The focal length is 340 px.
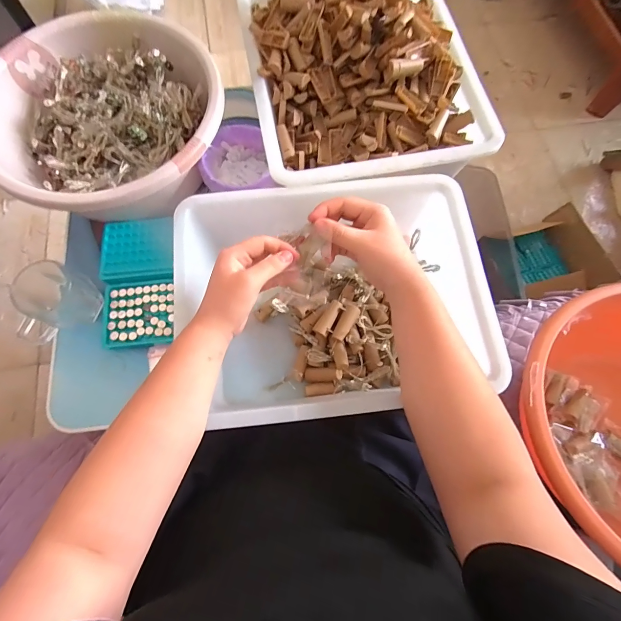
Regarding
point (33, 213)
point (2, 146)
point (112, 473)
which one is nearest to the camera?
point (112, 473)

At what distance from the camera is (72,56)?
0.51 metres

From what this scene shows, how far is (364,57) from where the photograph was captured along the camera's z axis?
0.47 m

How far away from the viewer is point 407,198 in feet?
1.59

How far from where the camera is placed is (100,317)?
48.2cm

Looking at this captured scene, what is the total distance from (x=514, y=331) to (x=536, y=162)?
3.153 ft

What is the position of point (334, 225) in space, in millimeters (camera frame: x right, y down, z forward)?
(24, -86, 342)

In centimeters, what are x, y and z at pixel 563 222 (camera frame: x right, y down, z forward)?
(68.3, -23.7, 91.2)

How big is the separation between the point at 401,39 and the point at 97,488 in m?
0.61

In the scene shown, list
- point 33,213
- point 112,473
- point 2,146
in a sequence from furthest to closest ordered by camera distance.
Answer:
point 33,213
point 2,146
point 112,473

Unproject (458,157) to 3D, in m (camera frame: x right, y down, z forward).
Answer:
(0.199, -0.205, 0.454)

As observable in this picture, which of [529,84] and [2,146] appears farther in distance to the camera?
[529,84]

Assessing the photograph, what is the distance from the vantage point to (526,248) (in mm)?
976

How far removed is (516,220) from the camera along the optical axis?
3.803 feet

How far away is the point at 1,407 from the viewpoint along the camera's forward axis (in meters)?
0.98

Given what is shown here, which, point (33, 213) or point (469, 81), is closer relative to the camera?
point (469, 81)

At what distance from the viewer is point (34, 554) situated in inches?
9.97

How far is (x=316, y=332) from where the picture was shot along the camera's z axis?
1.475ft

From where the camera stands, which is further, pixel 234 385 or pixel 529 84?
pixel 529 84

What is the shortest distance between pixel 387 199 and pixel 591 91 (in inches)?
54.53

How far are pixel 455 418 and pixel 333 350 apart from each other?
176 mm

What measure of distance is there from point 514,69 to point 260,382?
155.1 cm

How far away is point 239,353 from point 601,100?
1629 mm
